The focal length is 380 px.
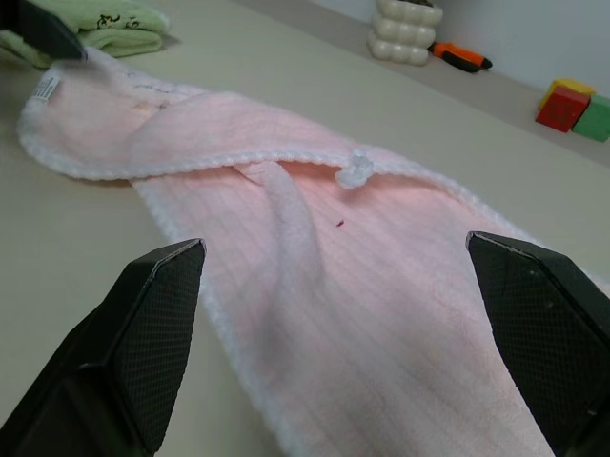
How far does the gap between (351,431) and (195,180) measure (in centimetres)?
18.6

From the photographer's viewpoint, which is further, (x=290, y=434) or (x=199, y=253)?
(x=290, y=434)

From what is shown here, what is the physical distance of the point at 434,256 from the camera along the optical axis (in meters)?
0.241

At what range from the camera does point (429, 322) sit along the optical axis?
20.0cm

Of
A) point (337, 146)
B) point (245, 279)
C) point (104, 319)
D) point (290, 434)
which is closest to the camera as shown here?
point (104, 319)

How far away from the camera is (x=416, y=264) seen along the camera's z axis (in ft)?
0.764

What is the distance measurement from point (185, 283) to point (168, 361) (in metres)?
0.019

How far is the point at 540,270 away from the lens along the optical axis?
0.236 feet

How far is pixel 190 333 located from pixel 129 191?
0.185 m

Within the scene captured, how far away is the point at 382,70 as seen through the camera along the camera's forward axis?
52.9cm

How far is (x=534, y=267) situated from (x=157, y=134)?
27.0 cm

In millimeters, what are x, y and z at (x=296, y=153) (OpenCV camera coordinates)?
(-2, -51, 260)

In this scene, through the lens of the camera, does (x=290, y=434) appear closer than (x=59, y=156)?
Yes

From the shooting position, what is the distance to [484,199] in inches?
11.93

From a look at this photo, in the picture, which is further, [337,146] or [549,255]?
[337,146]

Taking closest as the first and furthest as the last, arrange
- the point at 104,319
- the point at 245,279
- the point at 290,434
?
the point at 104,319 → the point at 290,434 → the point at 245,279

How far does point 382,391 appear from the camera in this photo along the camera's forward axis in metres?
0.167

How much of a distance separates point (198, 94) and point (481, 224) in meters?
0.251

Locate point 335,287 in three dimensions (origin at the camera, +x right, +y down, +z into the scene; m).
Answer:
(0.020, 0.033, 0.209)

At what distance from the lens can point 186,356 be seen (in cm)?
8.7

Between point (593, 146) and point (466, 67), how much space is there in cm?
23.2

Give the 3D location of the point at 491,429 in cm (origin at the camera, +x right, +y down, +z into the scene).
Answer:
(8.3, 8.7, 16.1)

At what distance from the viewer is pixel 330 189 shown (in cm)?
27.8
